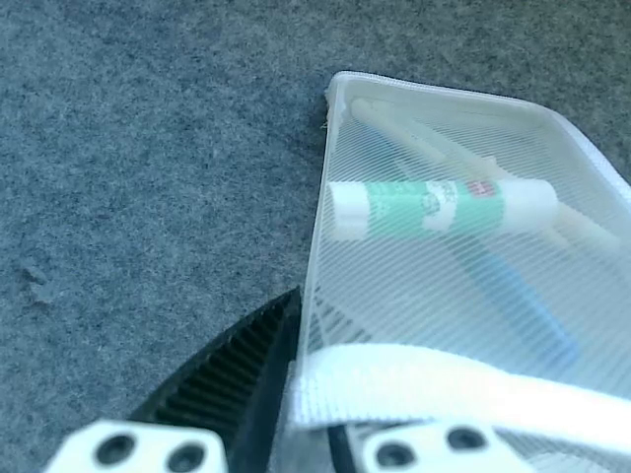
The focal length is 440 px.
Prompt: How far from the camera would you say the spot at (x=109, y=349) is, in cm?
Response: 22.8

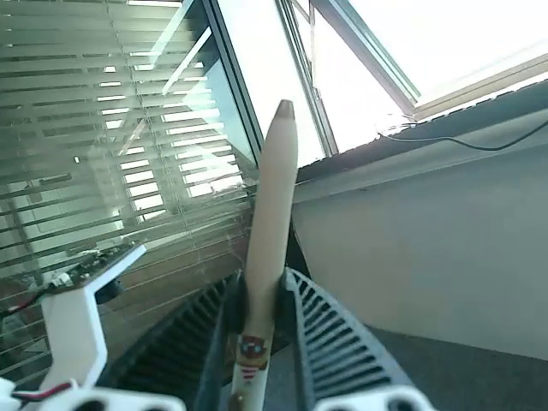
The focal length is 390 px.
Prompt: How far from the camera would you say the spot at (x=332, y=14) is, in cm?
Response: 86.1

